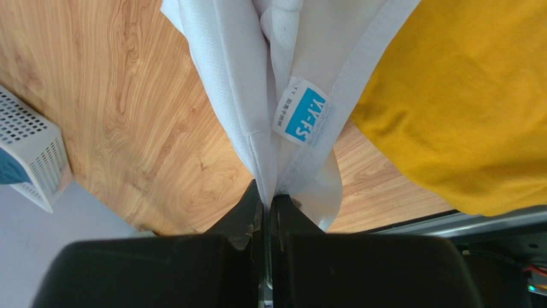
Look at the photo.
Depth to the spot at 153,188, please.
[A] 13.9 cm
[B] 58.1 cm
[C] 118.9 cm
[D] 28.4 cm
[B] 58.1 cm
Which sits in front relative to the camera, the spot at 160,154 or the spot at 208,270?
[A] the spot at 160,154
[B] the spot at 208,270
[B] the spot at 208,270
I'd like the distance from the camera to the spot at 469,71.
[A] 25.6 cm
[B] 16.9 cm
[B] 16.9 cm
